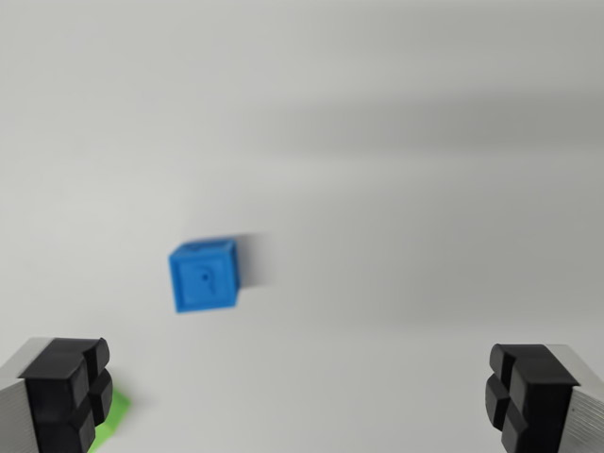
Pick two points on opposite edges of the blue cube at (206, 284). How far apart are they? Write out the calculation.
True span ≈ 6.5 cm
Edge pixels: (201, 241), (209, 308)
Span in the image = √((209 - 201)² + (308 - 241)²) = 67 px
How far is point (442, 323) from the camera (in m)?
0.492
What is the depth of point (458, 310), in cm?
49.1
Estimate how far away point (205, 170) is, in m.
0.452
